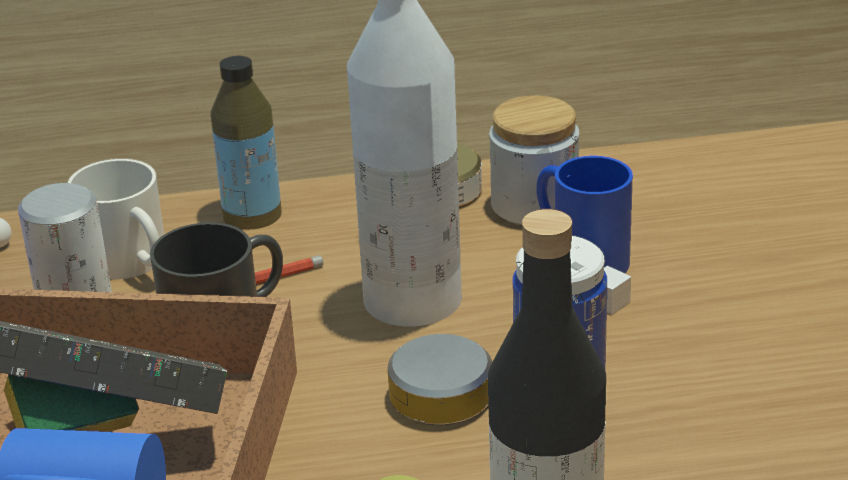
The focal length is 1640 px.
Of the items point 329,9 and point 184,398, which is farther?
point 329,9

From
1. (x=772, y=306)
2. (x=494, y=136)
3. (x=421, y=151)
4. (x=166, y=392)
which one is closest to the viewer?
(x=166, y=392)

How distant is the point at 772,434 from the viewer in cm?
128.7

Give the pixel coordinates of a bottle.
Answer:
(245, 149)

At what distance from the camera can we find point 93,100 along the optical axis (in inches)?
136.64

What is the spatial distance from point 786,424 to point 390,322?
1.155 ft

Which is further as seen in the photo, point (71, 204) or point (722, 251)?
point (722, 251)

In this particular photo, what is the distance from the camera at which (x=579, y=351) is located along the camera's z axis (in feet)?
3.36

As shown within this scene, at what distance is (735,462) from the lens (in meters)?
1.26

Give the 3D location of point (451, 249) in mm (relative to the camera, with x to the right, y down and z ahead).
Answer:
(24, 8, 1413)

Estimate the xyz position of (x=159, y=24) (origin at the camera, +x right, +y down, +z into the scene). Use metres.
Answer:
(-0.610, -0.497, 3.789)

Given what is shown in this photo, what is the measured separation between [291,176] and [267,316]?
183.1 centimetres

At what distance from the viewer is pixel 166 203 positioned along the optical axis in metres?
1.63

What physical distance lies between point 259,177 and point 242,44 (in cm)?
217.2

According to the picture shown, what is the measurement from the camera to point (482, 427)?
1.31m

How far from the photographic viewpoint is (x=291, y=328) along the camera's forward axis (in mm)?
1352

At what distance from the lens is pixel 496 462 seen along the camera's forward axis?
107.1cm

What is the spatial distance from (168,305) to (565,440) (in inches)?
17.27

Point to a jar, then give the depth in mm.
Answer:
[528,151], 1517 mm
